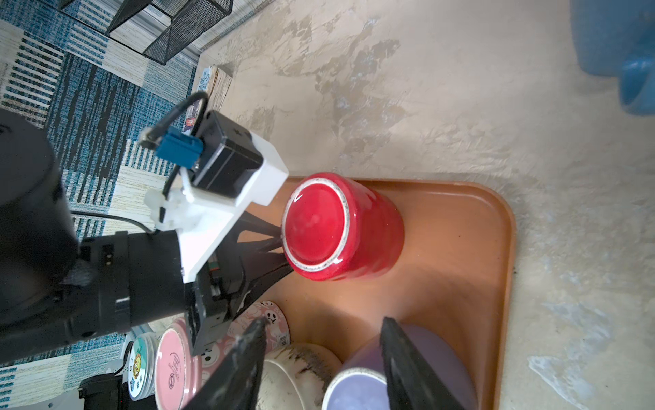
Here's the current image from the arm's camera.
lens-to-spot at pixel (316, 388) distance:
189 millimeters
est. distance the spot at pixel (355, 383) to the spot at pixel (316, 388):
69 millimeters
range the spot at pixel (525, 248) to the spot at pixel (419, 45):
212 millimeters
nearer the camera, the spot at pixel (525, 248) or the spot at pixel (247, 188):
The spot at pixel (247, 188)
